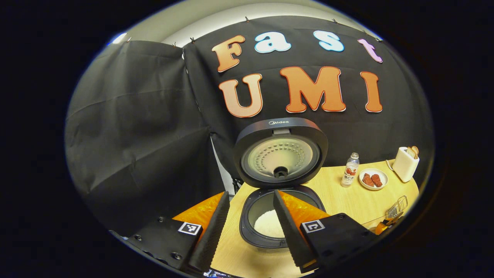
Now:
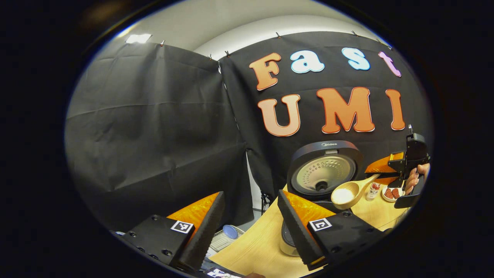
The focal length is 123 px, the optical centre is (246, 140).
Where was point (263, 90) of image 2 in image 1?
[224, 71]
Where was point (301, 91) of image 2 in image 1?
[263, 70]
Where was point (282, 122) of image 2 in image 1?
[244, 102]
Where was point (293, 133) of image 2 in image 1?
[256, 113]
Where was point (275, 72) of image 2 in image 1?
[238, 53]
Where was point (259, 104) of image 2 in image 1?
[220, 86]
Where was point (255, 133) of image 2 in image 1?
[218, 116]
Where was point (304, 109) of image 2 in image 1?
[267, 88]
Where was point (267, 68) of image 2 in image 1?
[230, 50]
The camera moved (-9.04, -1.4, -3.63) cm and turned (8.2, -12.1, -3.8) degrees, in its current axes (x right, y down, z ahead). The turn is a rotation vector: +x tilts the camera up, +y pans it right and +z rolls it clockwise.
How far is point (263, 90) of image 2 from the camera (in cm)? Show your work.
In image 1: (224, 71)
Lens distortion: too large to triangulate
Depth ≈ 91.1 cm
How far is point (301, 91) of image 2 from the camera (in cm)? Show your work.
In image 1: (263, 70)
Lens distortion: too large to triangulate
Depth ≈ 72.1 cm
